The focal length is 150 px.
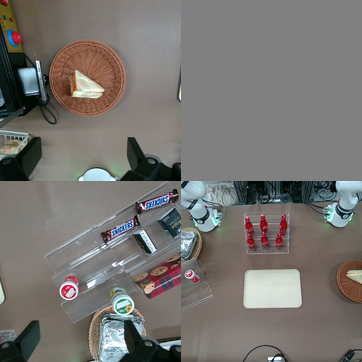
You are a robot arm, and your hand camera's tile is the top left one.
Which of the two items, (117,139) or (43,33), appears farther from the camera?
(117,139)

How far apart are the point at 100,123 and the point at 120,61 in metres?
0.294

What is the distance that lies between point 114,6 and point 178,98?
446 mm

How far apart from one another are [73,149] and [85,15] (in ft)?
1.933

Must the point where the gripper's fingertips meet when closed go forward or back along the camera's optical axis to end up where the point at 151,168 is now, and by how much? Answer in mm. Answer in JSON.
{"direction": "back", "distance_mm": 70}

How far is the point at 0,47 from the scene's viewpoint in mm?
477

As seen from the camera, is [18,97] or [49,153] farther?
[49,153]

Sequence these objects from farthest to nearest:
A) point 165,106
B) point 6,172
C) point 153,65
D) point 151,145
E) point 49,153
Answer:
point 49,153 → point 151,145 → point 165,106 → point 153,65 → point 6,172

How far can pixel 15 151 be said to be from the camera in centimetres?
59.7

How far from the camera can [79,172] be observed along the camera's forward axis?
28.95 inches

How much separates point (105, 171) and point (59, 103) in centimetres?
39.4

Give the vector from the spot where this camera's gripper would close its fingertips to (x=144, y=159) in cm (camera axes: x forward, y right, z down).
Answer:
(-5.8, 4.5, -0.4)

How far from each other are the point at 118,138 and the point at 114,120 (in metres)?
0.098

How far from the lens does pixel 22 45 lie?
59.7 cm

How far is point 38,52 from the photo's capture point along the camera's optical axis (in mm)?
600

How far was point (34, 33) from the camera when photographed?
582 millimetres

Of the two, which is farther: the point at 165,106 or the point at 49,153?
the point at 49,153

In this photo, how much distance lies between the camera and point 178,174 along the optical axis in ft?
0.284

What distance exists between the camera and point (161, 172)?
96 mm

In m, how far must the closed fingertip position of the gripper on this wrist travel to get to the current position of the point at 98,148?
0.574

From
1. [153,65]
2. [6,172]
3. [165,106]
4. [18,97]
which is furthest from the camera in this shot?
[165,106]

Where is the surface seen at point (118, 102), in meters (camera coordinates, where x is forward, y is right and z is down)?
(0.624, 0.119, 0.051)

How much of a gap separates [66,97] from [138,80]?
0.305 m

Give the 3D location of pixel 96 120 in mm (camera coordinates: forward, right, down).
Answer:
(656, 27, 137)

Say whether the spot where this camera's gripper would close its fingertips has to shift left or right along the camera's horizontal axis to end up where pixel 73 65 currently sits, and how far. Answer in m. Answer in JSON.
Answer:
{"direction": "left", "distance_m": 0.064}

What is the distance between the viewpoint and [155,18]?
531 mm

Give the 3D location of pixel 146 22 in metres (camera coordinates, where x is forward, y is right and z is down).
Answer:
(0.537, 0.209, -0.255)
